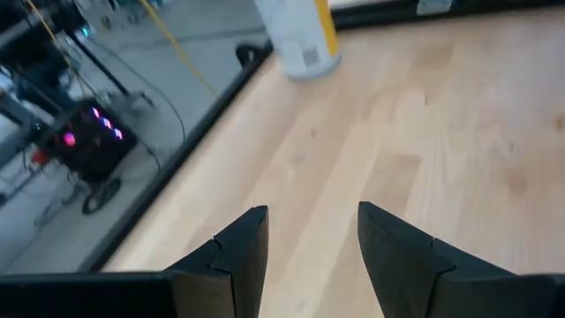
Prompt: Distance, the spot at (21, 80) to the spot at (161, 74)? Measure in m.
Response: about 1.229 metres

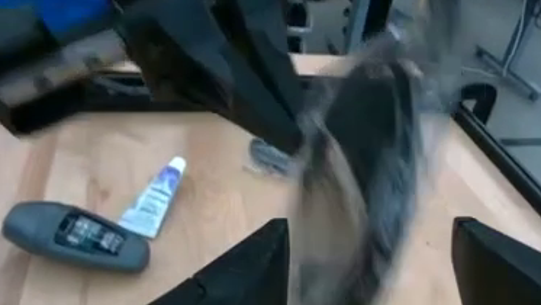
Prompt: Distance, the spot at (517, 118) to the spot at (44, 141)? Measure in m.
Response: about 2.631 metres

